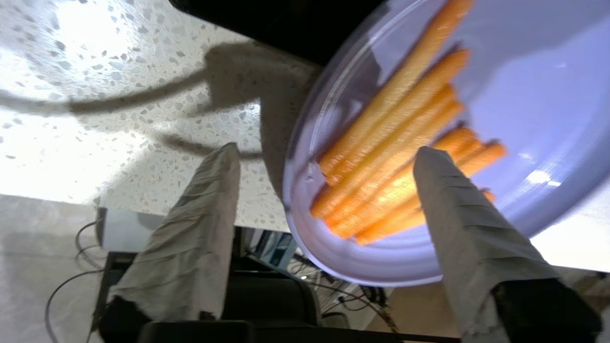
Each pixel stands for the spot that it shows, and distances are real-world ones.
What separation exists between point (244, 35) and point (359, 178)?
0.097 meters

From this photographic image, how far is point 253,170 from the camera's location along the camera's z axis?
183mm

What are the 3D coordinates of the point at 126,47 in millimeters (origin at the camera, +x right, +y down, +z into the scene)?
(-73, -51, 134)

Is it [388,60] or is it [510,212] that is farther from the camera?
[510,212]

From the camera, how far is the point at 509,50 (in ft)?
0.570

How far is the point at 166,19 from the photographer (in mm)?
133

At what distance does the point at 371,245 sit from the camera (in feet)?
0.733

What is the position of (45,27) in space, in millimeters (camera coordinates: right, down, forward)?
(-98, -55, 123)

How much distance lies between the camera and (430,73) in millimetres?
166

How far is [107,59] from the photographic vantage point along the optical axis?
13.5 centimetres

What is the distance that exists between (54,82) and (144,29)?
43 millimetres

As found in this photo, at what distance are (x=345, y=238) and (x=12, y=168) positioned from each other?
0.179 meters

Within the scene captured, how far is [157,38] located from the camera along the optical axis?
136mm

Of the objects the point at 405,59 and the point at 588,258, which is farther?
the point at 588,258

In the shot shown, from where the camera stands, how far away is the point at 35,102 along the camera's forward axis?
13.5cm

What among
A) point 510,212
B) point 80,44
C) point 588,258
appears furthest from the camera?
point 588,258

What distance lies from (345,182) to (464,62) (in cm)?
8.8

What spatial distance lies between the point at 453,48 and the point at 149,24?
138mm

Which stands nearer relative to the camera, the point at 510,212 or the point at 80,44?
the point at 80,44

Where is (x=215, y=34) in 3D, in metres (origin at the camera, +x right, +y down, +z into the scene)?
(-0.038, -0.058, 0.141)

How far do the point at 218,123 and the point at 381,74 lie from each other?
83 millimetres

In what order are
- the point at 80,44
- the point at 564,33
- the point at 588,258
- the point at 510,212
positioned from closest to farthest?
the point at 80,44, the point at 564,33, the point at 510,212, the point at 588,258

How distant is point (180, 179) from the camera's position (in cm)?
17.4
